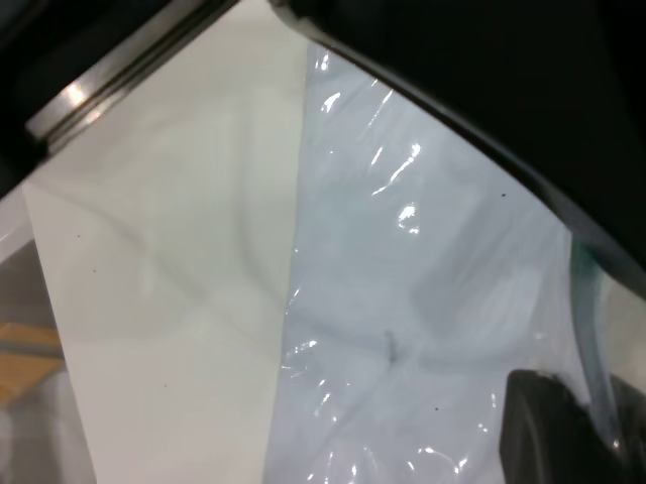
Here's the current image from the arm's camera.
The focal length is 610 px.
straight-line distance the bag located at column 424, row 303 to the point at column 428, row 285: 0.8 centimeters
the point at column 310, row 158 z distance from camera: 31.1 centimeters
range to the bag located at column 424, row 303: 26.8 centimeters
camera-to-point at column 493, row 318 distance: 25.6 centimeters
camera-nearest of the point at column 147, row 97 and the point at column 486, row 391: the point at column 486, row 391
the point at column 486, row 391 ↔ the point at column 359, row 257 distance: 8.0 centimeters
